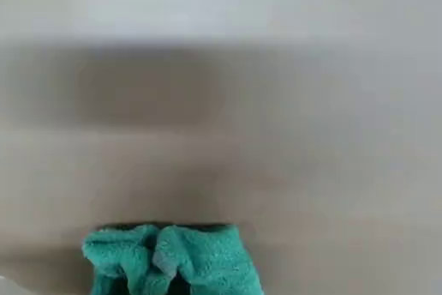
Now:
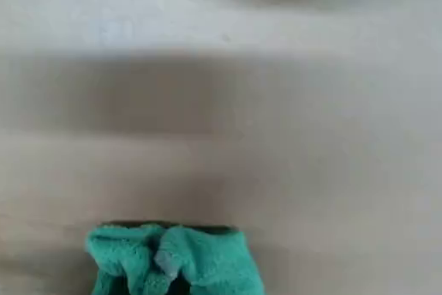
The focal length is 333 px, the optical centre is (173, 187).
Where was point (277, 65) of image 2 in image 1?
[386, 26]
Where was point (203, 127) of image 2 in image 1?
[303, 95]
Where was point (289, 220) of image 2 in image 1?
[381, 192]
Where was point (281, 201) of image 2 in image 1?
[375, 172]
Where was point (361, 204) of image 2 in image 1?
out of view
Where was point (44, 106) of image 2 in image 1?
[139, 77]
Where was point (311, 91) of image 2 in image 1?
[419, 53]
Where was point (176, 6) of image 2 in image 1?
out of view
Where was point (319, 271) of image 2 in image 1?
[405, 244]
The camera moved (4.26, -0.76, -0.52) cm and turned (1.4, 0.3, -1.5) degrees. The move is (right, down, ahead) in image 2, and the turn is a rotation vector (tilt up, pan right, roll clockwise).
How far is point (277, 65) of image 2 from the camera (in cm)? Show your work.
In image 1: (386, 26)
Lens distortion: small
Corrected for the turn = (386, 26) rotated by (-1.4, -0.3, 1.5) degrees = (385, 42)
Disparity in x = 385 - 277 = 108 px
Pixels from centre = 385 - 173 = 212 px
Depth = (focal length * move right - pixels from centre * move ahead) / disparity = (333 * 4.26 - 212 * (-0.52)) / 108 = (1418.58 - (-110.24)) / 108 = 1528.82 / 108 = 14.2 cm
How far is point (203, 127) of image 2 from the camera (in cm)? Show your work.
In image 1: (303, 95)
Lens distortion: small
Corrected for the turn = (303, 95) rotated by (-1.4, -0.3, 1.5) degrees = (302, 107)
Disparity in x = 302 - 203 = 99 px
Pixels from centre = 302 - 173 = 129 px
Depth = (focal length * move right - pixels from centre * move ahead) / disparity = (333 * 4.26 - 129 * (-0.52)) / 99 = (1418.58 - (-67.08)) / 99 = 1485.66 / 99 = 15.0 cm
